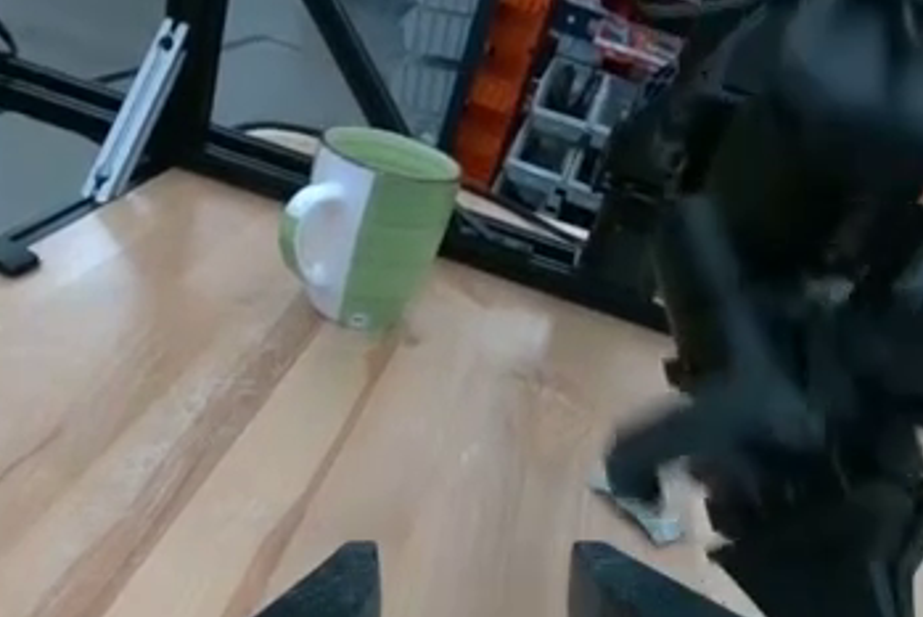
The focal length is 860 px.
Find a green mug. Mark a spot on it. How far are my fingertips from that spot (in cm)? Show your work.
Where the fingertips would meet: at (471, 576), depth ≈ 10.9 cm
Green mug: at (363, 226), depth ≈ 48.4 cm
Ahead = object depth - fingertip depth = 48.4 - 10.9 = 37.5 cm
Right of the fingertips ≈ -2.5 cm
Down from the fingertips ≈ -13.4 cm
Total distance = √(ahead² + right² + down²) = √(37.5² + (-2.5)² + (-13.4)²) = 39.9 cm
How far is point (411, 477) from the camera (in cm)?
42.3
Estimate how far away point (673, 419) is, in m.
0.250
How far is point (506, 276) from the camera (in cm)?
66.5
